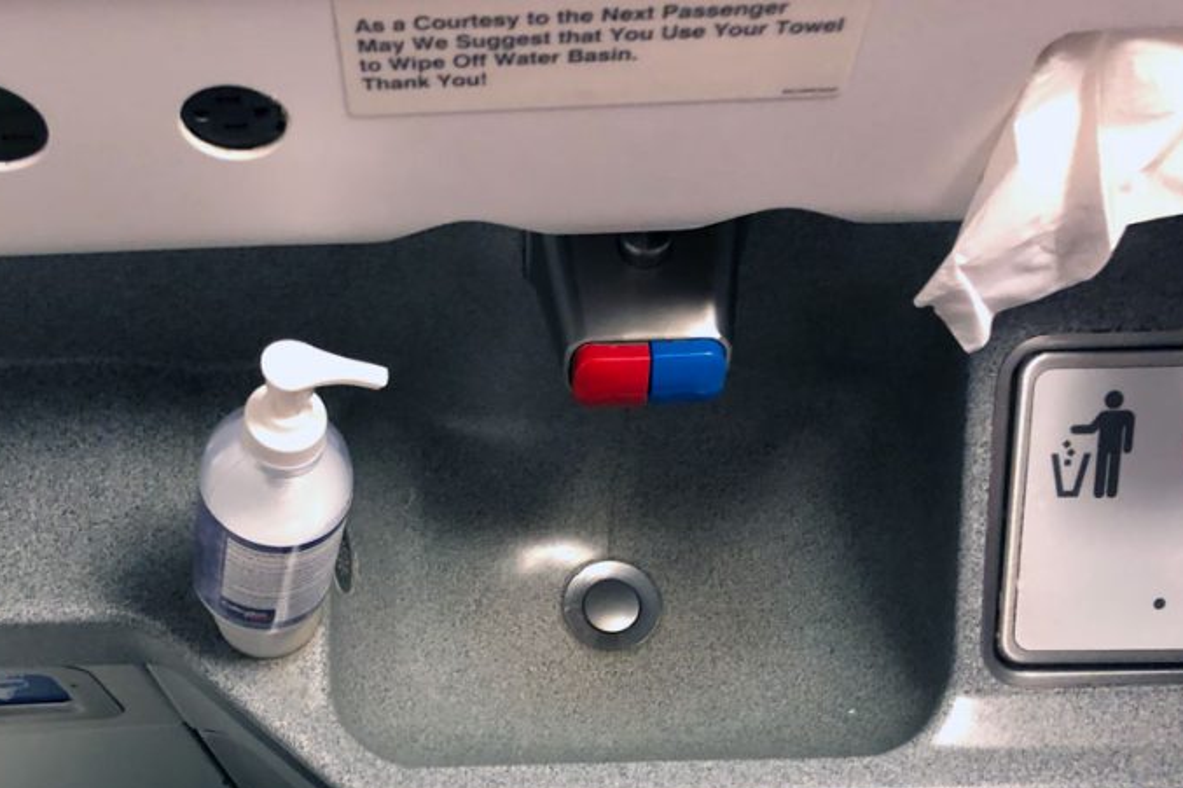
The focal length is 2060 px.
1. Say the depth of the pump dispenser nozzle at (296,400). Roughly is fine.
approximately 81 centimetres
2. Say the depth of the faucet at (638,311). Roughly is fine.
approximately 89 centimetres
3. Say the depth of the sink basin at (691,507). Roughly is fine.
approximately 112 centimetres
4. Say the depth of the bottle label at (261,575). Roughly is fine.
approximately 85 centimetres
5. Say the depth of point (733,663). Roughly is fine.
approximately 108 centimetres
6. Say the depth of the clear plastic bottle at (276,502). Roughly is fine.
approximately 84 centimetres
